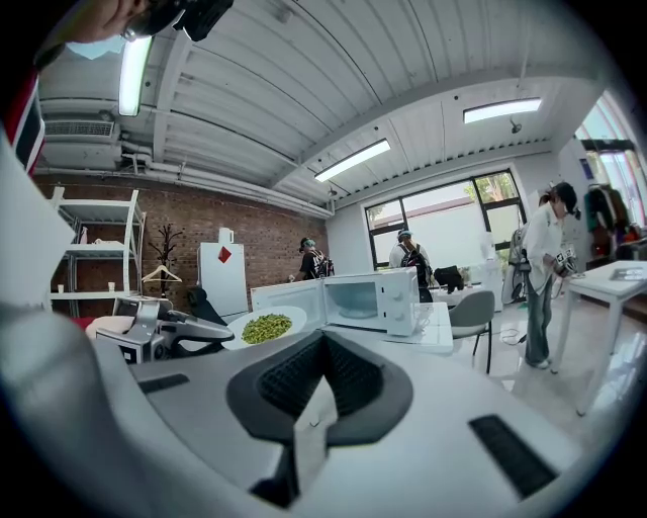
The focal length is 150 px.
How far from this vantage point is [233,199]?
7.229 ft

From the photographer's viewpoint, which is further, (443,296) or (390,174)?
(390,174)

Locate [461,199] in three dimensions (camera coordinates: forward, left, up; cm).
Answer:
(214.3, -254.7, 103.0)

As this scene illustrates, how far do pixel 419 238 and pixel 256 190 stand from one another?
10.065ft

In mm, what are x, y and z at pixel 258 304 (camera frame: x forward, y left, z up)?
(493, 225, -168)

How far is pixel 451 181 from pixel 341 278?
10.543 feet

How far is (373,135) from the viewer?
1.657 meters

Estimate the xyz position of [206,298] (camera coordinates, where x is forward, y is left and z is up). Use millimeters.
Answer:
(1302, 1182, -440)

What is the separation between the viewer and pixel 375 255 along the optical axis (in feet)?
10.748

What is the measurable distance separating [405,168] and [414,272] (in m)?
2.724

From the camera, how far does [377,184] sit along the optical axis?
9.620 ft

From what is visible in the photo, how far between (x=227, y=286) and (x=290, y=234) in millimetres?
1789

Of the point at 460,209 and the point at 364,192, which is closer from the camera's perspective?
the point at 460,209

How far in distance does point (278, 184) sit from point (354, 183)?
4.952 ft

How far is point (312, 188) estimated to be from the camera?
117.06 inches

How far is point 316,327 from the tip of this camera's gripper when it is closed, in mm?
603

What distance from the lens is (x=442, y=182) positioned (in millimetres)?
2302

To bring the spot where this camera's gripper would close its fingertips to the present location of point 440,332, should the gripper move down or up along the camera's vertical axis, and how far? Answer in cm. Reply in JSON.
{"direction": "down", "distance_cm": 21.8}

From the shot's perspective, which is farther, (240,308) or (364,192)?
(364,192)

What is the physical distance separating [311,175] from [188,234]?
2153mm

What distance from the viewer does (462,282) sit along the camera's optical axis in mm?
1893

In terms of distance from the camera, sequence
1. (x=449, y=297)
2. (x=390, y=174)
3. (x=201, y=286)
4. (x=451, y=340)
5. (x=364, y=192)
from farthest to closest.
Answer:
(x=364, y=192)
(x=390, y=174)
(x=449, y=297)
(x=201, y=286)
(x=451, y=340)

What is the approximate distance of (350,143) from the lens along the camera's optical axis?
180.9 centimetres

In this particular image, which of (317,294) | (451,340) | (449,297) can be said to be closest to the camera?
(451,340)

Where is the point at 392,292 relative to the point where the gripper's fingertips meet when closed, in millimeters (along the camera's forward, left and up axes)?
(384, -246, -75)

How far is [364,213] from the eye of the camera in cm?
335.4

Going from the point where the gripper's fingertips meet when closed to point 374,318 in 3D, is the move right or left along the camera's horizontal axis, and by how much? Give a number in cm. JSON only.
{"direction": "right", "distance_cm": 20.8}
